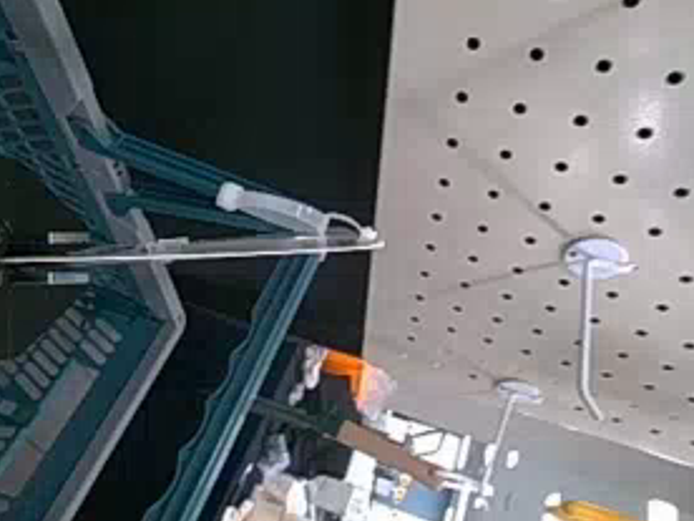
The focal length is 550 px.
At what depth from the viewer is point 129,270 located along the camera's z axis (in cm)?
33.2

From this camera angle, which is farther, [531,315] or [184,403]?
[184,403]

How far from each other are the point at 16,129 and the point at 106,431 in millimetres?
184

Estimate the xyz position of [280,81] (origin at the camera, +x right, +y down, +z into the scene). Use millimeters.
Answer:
(-41, -109, 331)

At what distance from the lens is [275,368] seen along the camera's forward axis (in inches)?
54.50

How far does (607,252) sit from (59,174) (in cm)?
30.9

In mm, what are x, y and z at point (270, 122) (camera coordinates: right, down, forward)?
(-51, -91, 357)

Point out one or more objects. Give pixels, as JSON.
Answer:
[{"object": "card", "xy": [227, 242]}]

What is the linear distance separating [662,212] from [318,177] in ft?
0.68

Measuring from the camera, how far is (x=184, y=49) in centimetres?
33.4

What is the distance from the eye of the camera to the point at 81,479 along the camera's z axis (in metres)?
0.31

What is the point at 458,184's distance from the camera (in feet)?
1.07

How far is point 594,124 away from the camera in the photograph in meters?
0.27

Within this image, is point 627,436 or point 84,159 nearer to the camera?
point 84,159

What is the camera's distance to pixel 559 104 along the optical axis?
0.886 ft

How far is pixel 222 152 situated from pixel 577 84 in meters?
0.23

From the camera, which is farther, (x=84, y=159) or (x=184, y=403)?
(x=184, y=403)

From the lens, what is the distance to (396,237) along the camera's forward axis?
377 millimetres
